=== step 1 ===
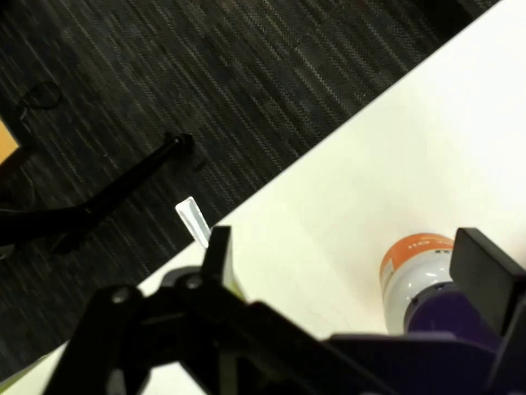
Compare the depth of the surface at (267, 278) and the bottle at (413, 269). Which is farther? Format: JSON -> {"answer": "surface at (267, 278)"}
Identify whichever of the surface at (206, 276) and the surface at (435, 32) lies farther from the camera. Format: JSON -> {"answer": "surface at (435, 32)"}
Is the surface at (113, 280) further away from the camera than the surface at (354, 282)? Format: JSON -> {"answer": true}
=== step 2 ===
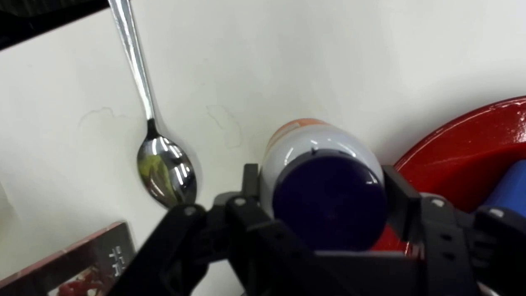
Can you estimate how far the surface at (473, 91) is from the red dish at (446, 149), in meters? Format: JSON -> {"answer_m": 0.050}
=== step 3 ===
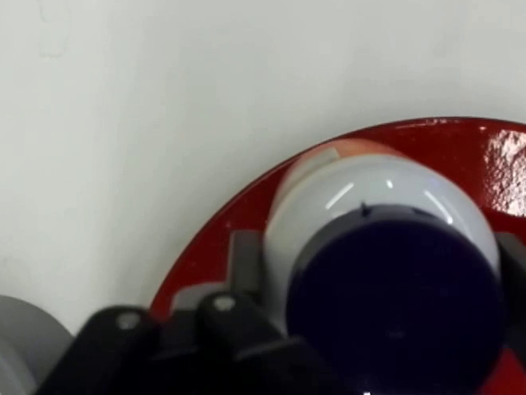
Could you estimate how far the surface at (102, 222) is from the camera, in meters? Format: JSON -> {"answer_m": 0.267}
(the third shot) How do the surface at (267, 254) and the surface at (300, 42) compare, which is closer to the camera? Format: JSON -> {"answer": "surface at (267, 254)"}
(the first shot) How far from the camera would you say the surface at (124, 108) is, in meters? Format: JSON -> {"answer_m": 1.210}
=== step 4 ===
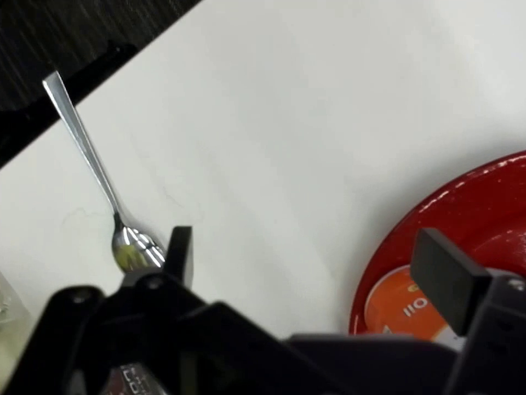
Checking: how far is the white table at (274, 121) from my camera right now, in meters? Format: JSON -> {"answer_m": 0.282}
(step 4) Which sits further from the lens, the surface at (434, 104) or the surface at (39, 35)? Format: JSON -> {"answer": "surface at (39, 35)"}
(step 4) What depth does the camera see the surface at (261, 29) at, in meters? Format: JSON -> {"answer_m": 0.272}
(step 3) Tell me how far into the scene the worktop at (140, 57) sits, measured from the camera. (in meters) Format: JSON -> {"answer_m": 0.271}
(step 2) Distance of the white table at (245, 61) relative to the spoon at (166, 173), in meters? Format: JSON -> {"answer_m": 0.106}
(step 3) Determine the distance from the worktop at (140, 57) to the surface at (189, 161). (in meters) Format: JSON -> {"answer_m": 0.054}
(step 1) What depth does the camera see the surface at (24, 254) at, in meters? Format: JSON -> {"answer_m": 1.332}
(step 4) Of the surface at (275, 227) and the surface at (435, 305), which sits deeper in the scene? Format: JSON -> {"answer": "surface at (275, 227)"}
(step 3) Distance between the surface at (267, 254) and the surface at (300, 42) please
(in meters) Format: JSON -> {"answer_m": 0.140}
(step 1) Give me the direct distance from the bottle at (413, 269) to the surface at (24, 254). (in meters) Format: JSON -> {"answer_m": 1.414}
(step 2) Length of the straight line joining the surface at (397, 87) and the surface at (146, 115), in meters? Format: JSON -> {"answer_m": 0.192}
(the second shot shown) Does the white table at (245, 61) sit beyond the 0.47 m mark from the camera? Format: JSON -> {"answer": false}
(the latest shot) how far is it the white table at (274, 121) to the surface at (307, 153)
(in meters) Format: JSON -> {"answer_m": 0.032}
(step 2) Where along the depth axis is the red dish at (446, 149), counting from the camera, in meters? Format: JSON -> {"answer_m": 0.212}
